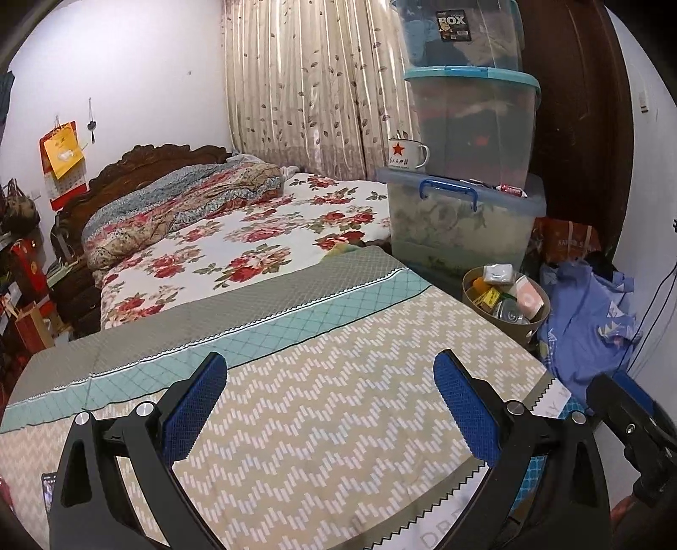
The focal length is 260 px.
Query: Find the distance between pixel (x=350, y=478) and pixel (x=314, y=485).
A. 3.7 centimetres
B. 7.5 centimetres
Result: A
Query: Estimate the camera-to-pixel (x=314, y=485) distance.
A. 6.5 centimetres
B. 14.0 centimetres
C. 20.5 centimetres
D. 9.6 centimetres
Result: C
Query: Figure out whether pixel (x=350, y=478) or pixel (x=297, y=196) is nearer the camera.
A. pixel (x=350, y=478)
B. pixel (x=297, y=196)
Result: A
